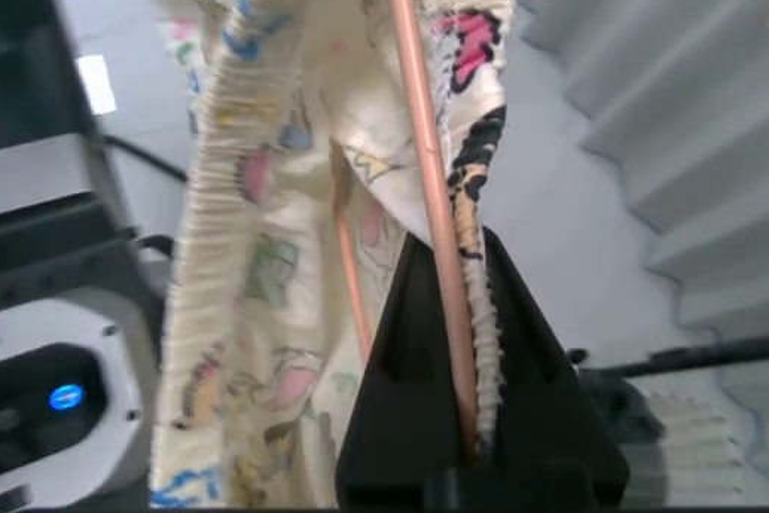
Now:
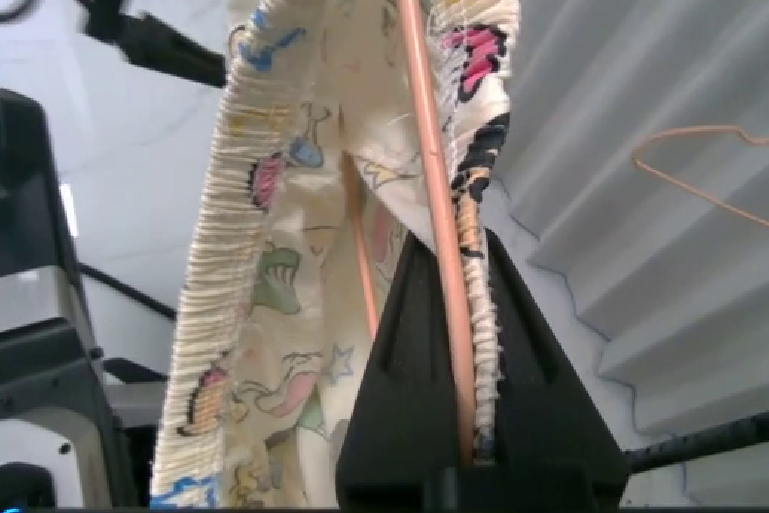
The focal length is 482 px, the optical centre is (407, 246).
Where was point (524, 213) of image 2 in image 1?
[580, 92]
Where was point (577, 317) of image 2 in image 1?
[628, 207]
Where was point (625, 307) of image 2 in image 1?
[683, 199]
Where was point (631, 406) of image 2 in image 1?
[675, 302]
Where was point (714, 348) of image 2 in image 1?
out of view
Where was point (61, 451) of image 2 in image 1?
[106, 333]
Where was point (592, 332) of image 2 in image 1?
[642, 224]
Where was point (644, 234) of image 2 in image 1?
[719, 119]
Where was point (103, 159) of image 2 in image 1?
[125, 23]
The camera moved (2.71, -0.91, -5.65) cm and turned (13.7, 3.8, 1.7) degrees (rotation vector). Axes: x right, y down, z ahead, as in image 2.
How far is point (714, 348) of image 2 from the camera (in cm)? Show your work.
In image 1: out of view, so can't triangulate
Estimated depth ≈ 116.8 cm
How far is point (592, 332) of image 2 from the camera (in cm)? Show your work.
In image 1: (642, 224)
Lens distortion: small
Corrected for the turn = (642, 224) rotated by (-13.7, -3.8, -1.7) degrees = (608, 333)
Disparity in x = 608 - 592 = 16 px
Pixels from centre = 608 - 407 = 201 px
Depth = (focal length · move right - pixels from centre · move ahead) / disparity = (482 · 2.71 - 201 · (-5.65)) / 16 = (1306.22 - (-1135.65)) / 16 = 2441.87 / 16 = 152.6 cm
